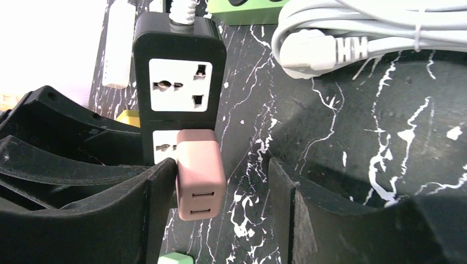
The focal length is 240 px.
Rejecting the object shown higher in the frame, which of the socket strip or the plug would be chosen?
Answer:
the plug
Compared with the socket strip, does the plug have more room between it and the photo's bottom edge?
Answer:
no
